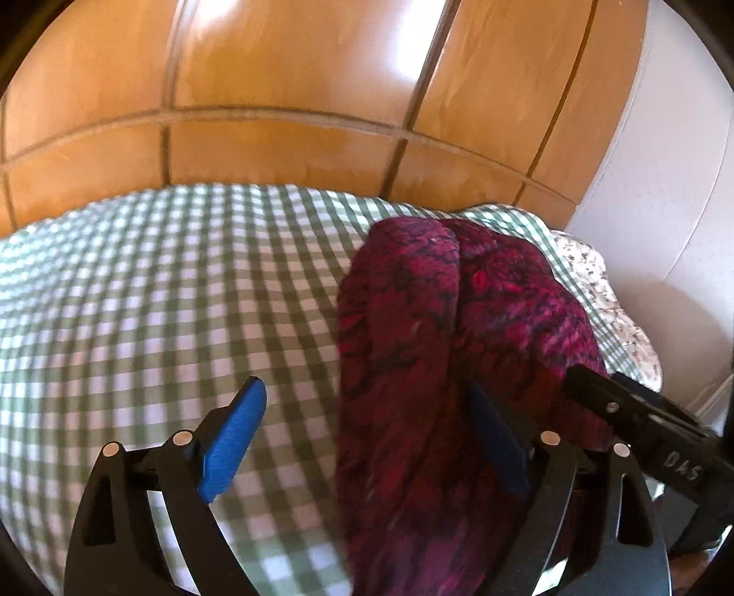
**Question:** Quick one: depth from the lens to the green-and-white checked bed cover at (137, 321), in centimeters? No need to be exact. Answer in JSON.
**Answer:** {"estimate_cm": 20}

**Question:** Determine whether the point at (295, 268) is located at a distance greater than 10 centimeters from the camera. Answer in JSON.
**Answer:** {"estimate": true}

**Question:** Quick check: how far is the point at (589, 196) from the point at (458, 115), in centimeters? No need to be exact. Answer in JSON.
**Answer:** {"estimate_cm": 66}

